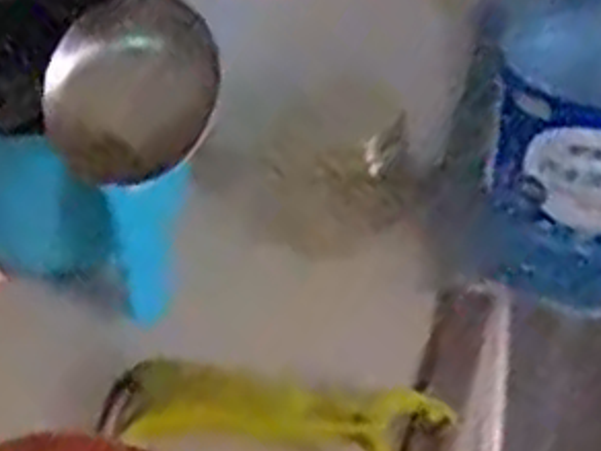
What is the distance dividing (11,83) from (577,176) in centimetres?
29.1

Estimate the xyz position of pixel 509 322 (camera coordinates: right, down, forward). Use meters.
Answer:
(0.116, 0.054, 0.726)

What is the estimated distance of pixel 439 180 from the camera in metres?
0.715

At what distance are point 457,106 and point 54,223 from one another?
0.759 feet

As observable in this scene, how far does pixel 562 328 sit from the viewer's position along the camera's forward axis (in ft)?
2.392

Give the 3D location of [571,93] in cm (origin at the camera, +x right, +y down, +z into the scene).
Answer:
(13.7, -6.7, 65.3)

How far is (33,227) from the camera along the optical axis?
68.8 cm

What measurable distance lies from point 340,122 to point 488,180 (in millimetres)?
86

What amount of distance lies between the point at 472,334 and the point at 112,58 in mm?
257

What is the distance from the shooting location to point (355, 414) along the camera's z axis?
0.624m

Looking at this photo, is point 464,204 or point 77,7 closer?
point 77,7

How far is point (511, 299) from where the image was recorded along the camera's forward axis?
0.720 meters

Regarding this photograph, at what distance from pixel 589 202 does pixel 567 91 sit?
0.188 ft

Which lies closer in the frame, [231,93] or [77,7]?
[77,7]

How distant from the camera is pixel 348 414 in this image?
62.4cm

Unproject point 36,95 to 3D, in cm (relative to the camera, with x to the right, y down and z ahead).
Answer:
(-13.6, -6.6, 63.7)

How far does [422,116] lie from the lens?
27.54 inches

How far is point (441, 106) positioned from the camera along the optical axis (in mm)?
698

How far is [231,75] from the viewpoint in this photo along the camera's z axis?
674mm

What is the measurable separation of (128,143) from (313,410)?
174mm
